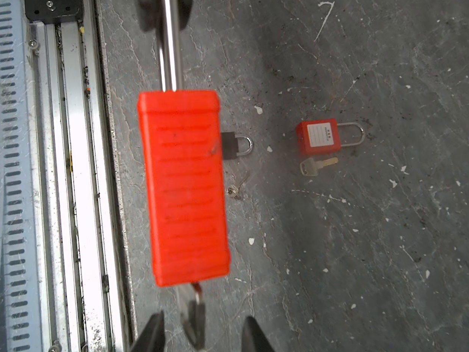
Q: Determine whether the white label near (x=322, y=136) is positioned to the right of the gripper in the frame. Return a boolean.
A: True
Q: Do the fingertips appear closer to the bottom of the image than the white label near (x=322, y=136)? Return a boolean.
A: True
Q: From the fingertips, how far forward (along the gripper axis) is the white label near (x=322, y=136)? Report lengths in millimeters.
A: 244 millimetres
